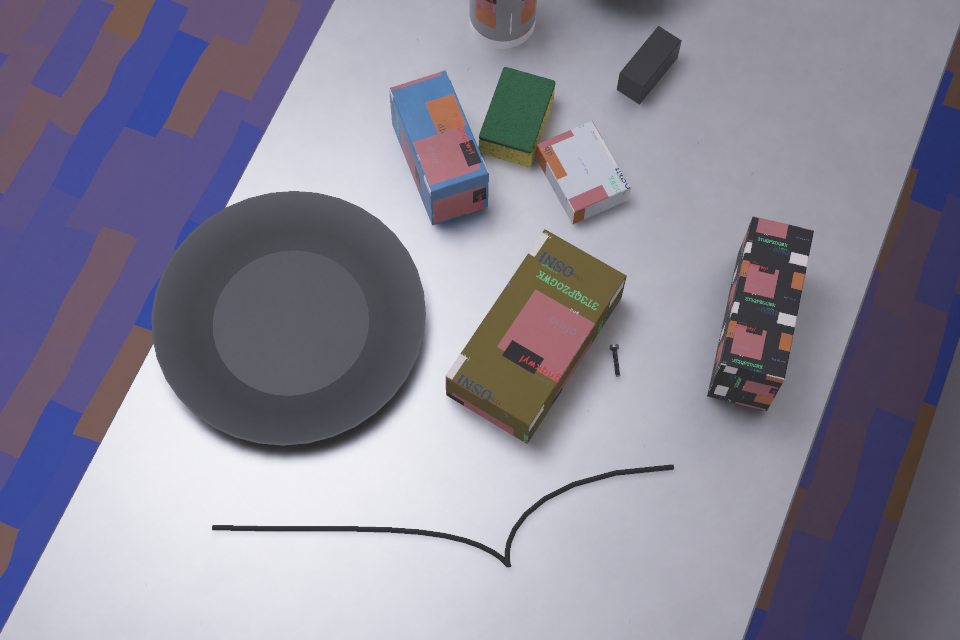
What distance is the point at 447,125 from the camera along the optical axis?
1540 mm

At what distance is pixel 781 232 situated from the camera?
148.4 cm

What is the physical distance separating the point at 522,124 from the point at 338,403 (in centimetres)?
33.8

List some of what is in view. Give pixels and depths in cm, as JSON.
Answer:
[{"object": "box", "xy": [761, 314], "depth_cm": 145.3}, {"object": "block", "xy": [648, 65], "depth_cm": 161.3}]

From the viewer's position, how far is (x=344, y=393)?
4.948 feet

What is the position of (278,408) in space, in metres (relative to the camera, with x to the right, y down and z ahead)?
(-0.192, 0.084, 1.503)

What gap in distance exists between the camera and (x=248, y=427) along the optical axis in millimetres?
1484

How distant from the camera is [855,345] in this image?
2272mm

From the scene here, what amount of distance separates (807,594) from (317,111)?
987mm

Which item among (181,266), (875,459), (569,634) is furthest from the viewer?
(875,459)

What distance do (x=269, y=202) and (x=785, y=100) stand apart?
0.542 metres

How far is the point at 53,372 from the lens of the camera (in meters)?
2.246

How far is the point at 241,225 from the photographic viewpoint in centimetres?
156.4

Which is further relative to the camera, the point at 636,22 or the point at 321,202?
the point at 636,22

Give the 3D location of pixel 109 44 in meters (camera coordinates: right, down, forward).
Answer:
(-0.573, -0.426, 2.445)

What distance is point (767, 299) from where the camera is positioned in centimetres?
145.9

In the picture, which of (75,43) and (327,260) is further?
(75,43)

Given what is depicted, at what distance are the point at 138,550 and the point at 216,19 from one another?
1.216m
